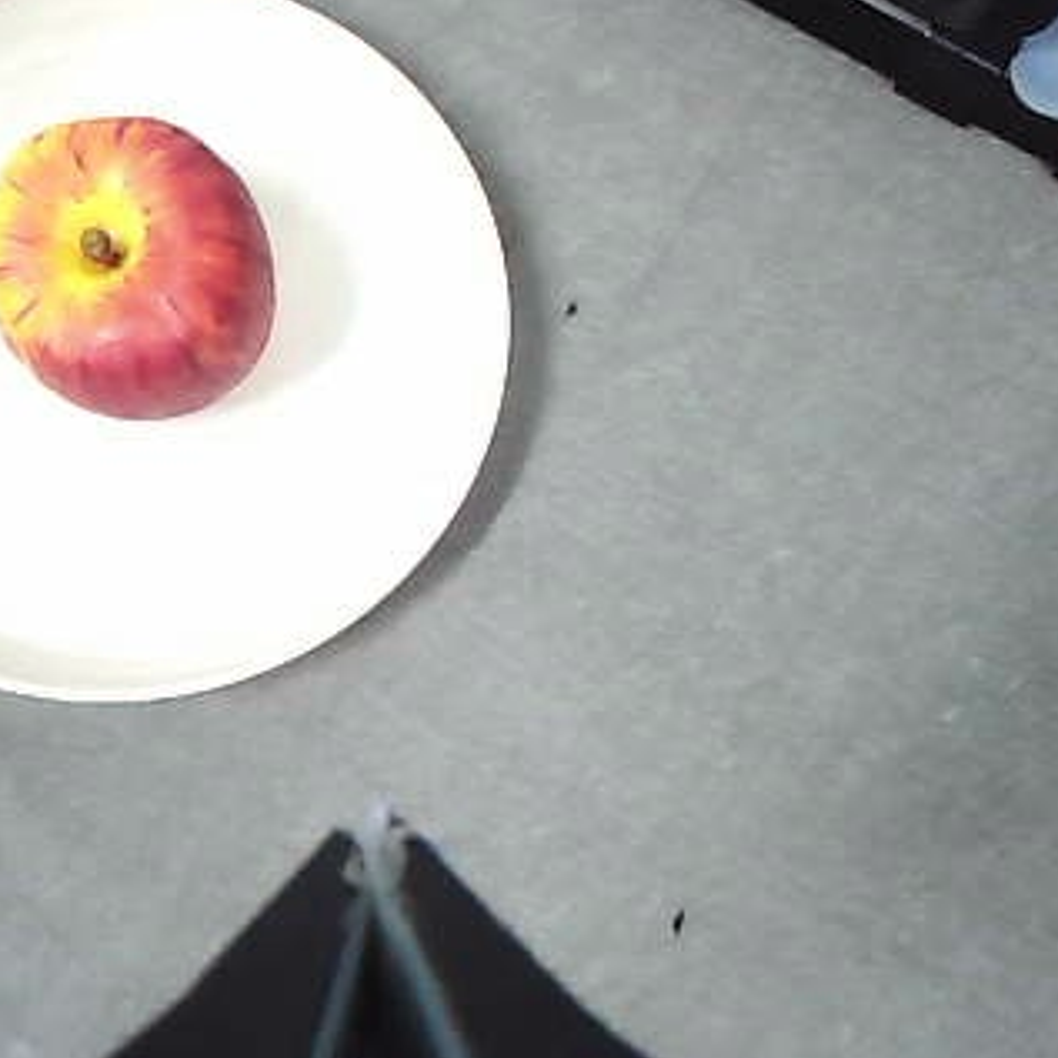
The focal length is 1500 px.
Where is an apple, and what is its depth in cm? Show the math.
Location: (121, 241)
Edge pixels: (125, 118), (125, 415)
Size in the image = 415 - 118 = 297 px
Actual size: about 7.0 cm
Depth = focal length * actual size / size in the image = 1500 * 7.0 / 297 = 35.4 cm
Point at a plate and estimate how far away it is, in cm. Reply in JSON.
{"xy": [25, 542], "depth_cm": 39.1}
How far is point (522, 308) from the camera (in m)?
0.416
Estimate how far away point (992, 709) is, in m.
0.387
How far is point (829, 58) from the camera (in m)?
0.431
